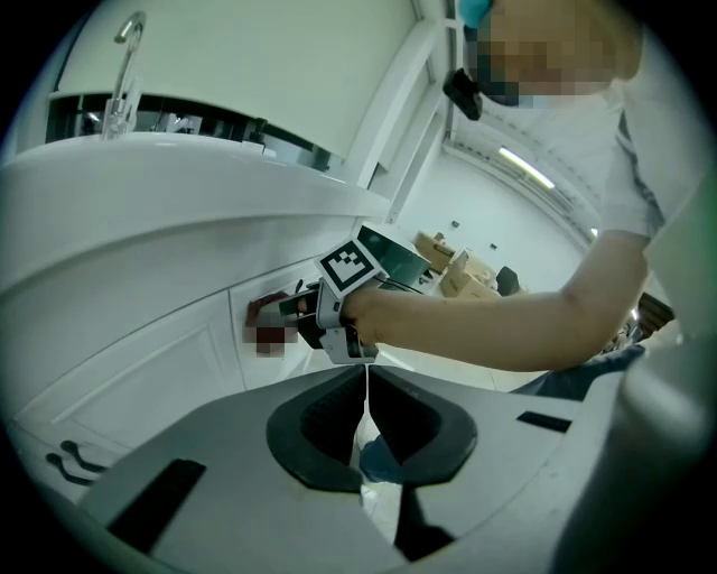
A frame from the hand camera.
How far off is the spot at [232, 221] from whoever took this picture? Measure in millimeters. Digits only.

132

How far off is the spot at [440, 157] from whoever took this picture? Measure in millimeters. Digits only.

3165

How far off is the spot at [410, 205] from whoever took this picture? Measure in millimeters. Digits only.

3335

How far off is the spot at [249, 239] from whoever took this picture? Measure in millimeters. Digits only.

162

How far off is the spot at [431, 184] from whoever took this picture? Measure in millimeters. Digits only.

3486

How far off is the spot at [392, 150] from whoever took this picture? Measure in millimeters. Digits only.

1673

